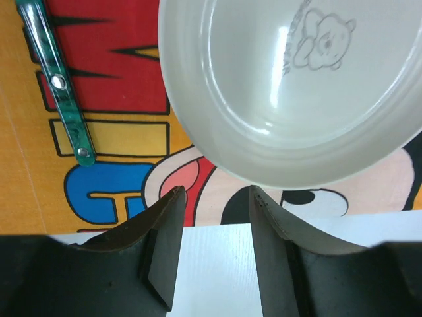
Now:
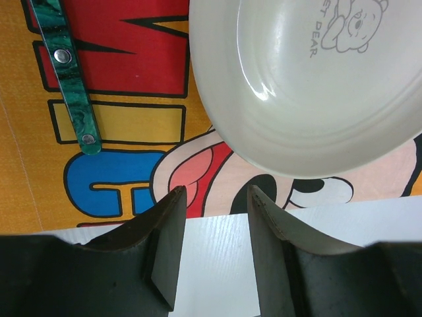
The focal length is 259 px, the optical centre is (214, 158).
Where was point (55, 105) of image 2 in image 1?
[54, 123]
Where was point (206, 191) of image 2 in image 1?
[196, 201]
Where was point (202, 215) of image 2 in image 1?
[193, 224]
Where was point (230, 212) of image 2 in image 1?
[221, 223]
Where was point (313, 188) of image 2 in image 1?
[304, 200]
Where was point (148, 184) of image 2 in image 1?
[140, 194]
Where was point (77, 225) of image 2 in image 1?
[77, 231]
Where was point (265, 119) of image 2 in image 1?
[245, 133]
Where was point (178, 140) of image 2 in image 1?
[164, 153]
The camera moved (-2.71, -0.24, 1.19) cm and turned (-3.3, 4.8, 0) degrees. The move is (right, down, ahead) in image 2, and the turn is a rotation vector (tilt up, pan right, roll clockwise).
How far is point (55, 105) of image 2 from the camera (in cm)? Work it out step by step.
Match in image 1: (54, 123)
Lens distortion: small
Without the rotation = (54, 123) rotated by (3.3, -4.8, 0) degrees = (20, 105)
Parallax in x = 20 - 55 = -35 px
Pixels from centre = 20 - 214 = -194 px
Depth = (focal length * move right - pixels from centre * move ahead) / parallax = (259 * (-2.71) - (-194) * 1.19) / (-35) = (-701.89 - (-230.86)) / (-35) = -471.03 / (-35) = 13.5 cm
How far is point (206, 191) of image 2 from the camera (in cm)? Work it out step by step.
Match in image 1: (196, 201)
Lens distortion: small
Without the rotation = (196, 201) rotated by (3.3, -4.8, 0) degrees = (174, 186)
Parallax in x = 174 - 206 = -32 px
Pixels from centre = 174 - 214 = -40 px
Depth = (focal length * move right - pixels from centre * move ahead) / parallax = (259 * (-2.71) - (-40) * 1.19) / (-32) = (-701.89 - (-47.6)) / (-32) = -654.29 / (-32) = 20.4 cm
